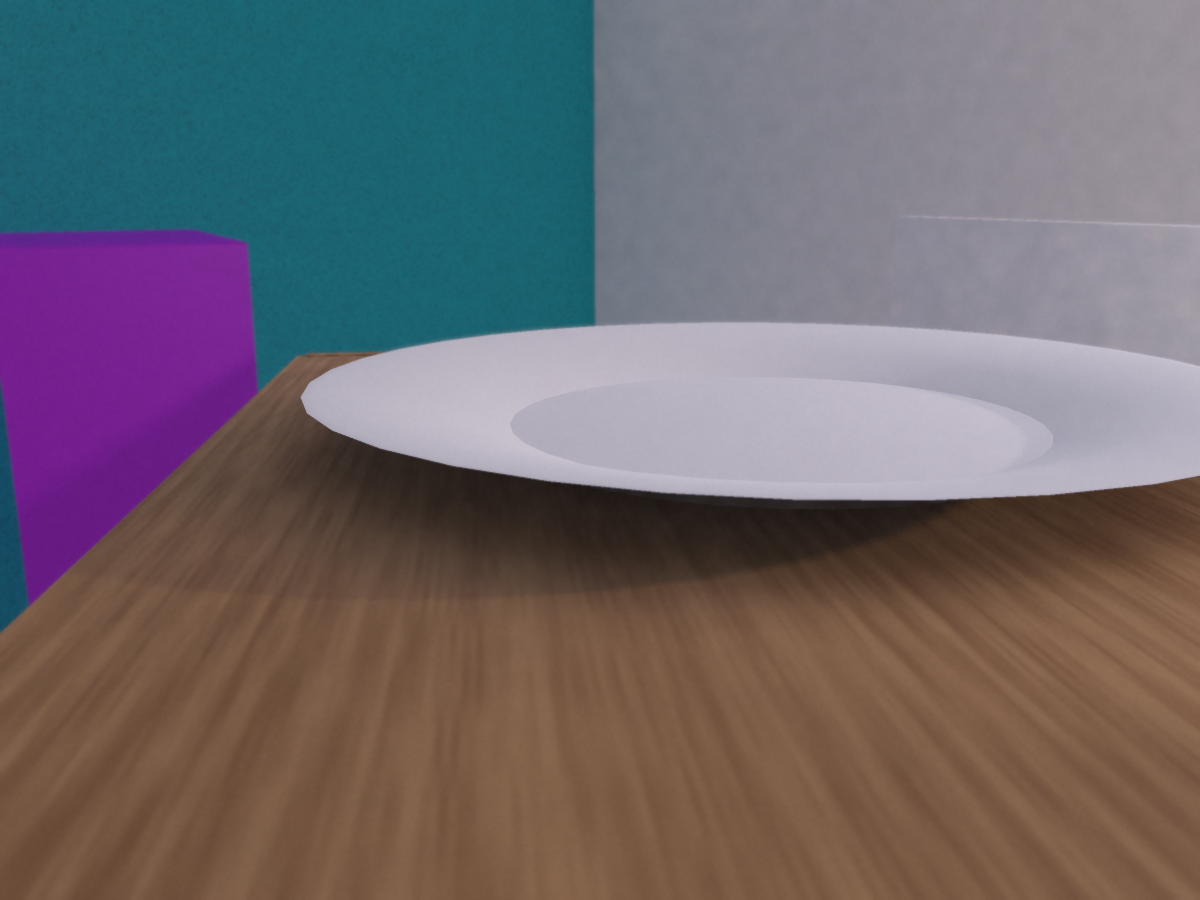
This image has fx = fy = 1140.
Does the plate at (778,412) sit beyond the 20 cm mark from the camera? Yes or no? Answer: Yes.
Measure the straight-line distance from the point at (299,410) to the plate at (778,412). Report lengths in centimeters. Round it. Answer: 15 cm.
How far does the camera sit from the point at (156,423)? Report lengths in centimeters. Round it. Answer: 195 cm.
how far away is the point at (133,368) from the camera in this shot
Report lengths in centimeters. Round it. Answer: 191 cm.
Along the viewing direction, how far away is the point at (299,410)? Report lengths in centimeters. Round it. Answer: 35 cm.
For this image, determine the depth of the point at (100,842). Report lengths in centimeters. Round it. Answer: 12 cm.
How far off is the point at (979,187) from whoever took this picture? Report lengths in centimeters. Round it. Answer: 316 cm.
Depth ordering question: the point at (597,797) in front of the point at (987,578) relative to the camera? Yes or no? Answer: Yes.
